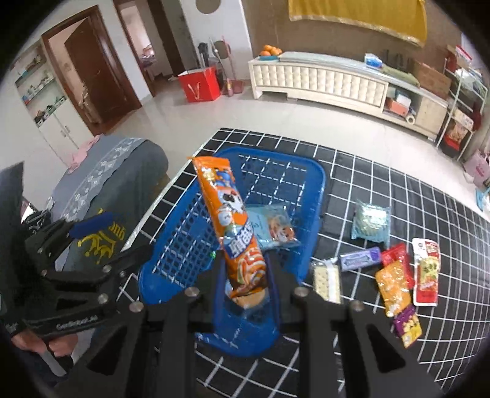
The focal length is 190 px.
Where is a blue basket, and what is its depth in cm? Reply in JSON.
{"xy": [268, 177], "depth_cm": 41.2}
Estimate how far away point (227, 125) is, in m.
1.364
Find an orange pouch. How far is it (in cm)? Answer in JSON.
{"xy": [245, 264], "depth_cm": 10.8}
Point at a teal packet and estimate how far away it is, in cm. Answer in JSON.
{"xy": [273, 228], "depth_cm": 29.1}
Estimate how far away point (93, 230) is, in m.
0.157
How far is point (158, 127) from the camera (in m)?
1.631
